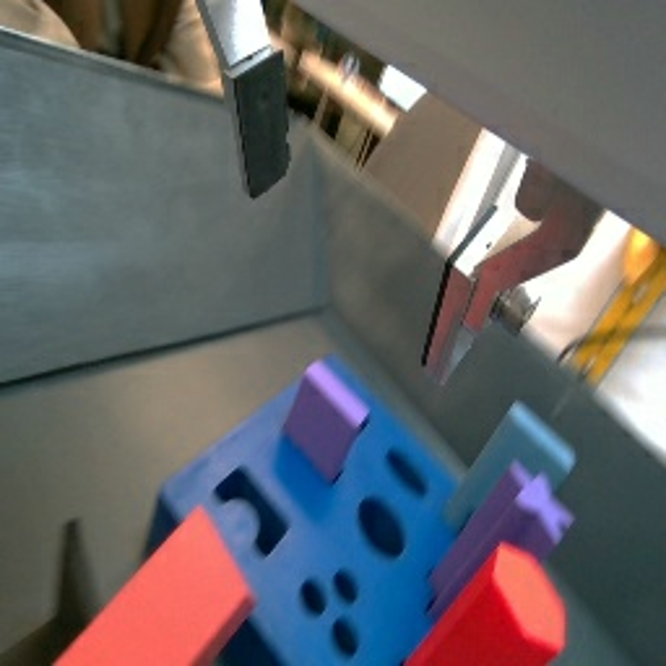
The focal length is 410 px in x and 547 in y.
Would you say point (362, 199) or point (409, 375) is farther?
point (362, 199)

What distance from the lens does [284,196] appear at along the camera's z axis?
56.3 centimetres

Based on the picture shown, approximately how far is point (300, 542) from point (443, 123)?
95.7 cm

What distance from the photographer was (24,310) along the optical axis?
32.1 cm

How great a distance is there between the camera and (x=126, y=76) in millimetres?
404

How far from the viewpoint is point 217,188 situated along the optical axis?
0.48 meters

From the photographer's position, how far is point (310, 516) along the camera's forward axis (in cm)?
30.0

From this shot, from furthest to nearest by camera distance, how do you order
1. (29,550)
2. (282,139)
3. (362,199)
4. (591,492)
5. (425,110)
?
1. (425,110)
2. (362,199)
3. (591,492)
4. (29,550)
5. (282,139)

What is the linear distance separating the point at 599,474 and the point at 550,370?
9.6cm

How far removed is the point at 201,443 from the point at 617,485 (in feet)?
1.42

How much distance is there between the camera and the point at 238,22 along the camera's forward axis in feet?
0.44

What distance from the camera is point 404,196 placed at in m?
1.01

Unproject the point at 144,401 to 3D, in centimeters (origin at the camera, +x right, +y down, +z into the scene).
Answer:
(-16.2, 4.6, 36.2)

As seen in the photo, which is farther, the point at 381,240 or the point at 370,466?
the point at 381,240

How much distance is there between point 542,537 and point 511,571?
0.06 meters

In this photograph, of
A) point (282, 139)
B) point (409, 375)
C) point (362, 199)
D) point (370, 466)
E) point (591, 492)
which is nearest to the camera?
point (282, 139)

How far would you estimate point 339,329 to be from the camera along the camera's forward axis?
1.951ft

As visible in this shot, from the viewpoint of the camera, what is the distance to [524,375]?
0.48m

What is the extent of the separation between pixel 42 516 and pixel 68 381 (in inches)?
3.90

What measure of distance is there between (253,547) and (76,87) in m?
0.34

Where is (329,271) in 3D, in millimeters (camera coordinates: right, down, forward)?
(5, -69, 615)

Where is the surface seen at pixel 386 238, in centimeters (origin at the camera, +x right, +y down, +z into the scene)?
(8.5, -9.9, 56.8)

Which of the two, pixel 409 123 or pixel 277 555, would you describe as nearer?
pixel 277 555
